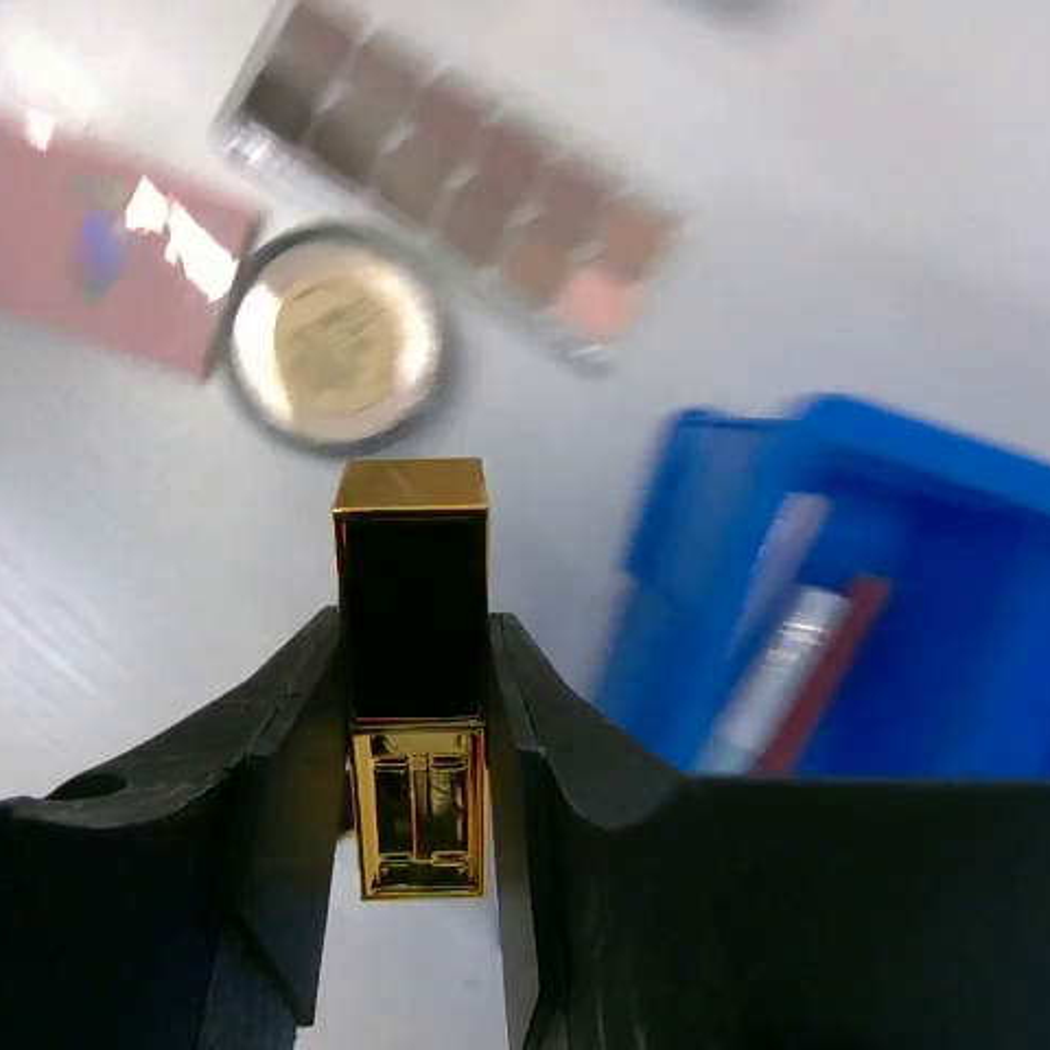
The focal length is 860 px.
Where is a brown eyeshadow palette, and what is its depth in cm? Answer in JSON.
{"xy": [456, 165], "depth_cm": 23.3}
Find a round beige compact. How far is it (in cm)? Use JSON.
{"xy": [331, 340], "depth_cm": 21.8}
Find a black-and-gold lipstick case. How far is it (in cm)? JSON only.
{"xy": [414, 657], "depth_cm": 13.7}
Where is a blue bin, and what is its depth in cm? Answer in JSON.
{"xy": [959, 569], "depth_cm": 25.4}
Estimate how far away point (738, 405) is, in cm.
25.6
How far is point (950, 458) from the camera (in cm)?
18.1
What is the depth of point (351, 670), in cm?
13.4
